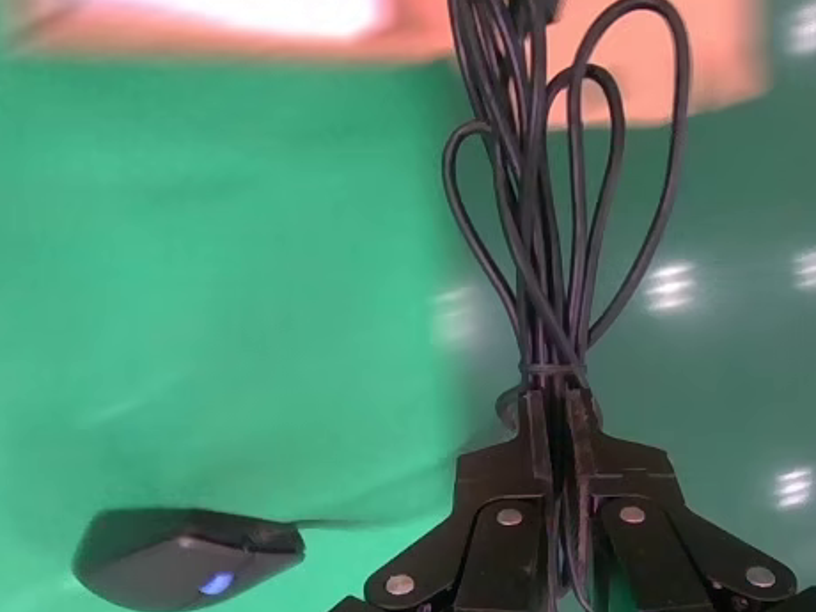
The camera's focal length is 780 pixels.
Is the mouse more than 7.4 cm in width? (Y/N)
N
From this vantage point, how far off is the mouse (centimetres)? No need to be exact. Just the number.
36
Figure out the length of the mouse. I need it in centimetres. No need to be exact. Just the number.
11
